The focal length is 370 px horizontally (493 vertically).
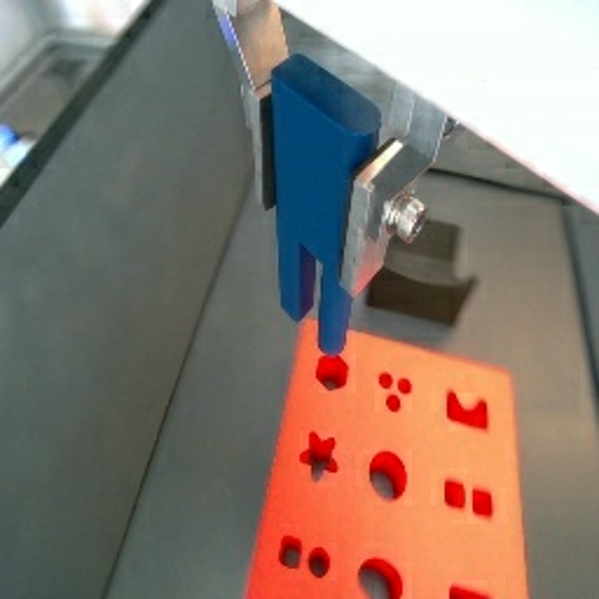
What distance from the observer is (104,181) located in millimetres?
411

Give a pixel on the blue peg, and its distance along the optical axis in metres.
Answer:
(312,200), 0.133 metres

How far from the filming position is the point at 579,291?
50.1 centimetres

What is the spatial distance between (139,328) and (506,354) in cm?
44.6

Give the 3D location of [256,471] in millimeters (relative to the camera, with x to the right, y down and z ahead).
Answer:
(-39, 138, 398)

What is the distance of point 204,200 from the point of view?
1.693ft

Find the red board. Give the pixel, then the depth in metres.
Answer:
(387, 471), 0.376 metres

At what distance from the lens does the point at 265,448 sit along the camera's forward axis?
1.343 ft

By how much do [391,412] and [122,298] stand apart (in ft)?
0.999

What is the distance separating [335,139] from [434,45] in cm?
4.5

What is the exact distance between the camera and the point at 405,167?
0.345 feet

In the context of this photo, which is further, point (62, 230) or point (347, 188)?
point (62, 230)

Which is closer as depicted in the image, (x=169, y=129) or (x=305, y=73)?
(x=305, y=73)

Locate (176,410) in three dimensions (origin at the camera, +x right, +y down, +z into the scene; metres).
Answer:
(-0.136, 0.095, 0.428)

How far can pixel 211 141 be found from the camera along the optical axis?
54.4 cm

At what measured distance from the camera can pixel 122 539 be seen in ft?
1.205

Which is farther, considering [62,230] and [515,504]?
[62,230]

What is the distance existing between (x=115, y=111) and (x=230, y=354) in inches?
10.26

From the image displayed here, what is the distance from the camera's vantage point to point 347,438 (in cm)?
36.2
